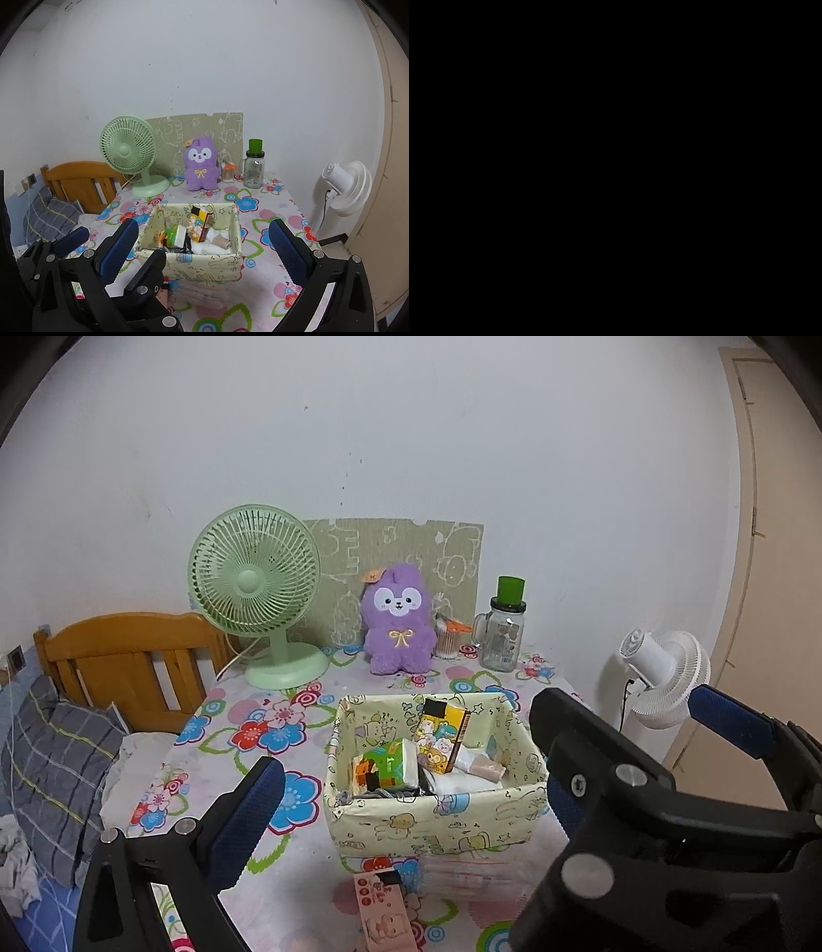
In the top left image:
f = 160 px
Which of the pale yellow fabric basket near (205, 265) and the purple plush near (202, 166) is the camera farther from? purple plush
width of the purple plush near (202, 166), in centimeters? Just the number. 12.3
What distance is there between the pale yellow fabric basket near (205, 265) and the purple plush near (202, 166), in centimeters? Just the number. 40.4
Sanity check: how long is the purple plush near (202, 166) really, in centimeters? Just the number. 21.9
